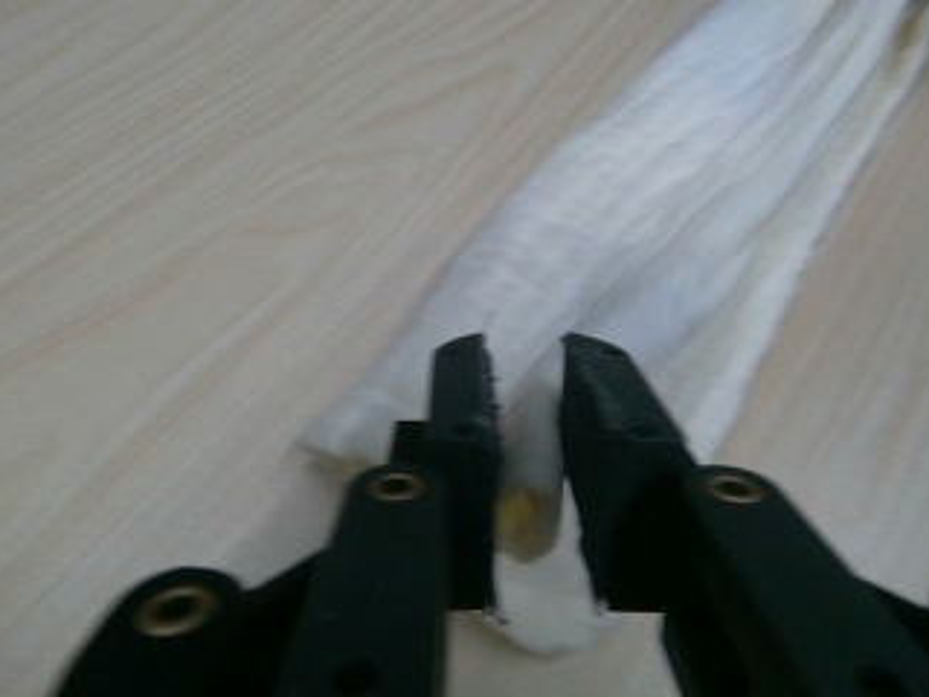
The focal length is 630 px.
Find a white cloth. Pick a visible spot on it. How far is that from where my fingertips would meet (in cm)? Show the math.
Where the fingertips would meet: pixel (524, 390), depth ≈ 11.4 cm
White cloth: pixel (643, 251), depth ≈ 18.9 cm
Ahead = object depth − fingertip depth = 18.9 − 11.4 = 7.5 cm
Right of the fingertips ≈ 4.2 cm
Down from the fingertips ≈ -3.7 cm
Straight-line distance = √(ahead² + right² + down²) = √(7.5² + 4.2² + (-3.7)²) = 9.4 cm
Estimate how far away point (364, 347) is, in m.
0.175
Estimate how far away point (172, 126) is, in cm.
21.6
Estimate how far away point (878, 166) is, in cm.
22.1
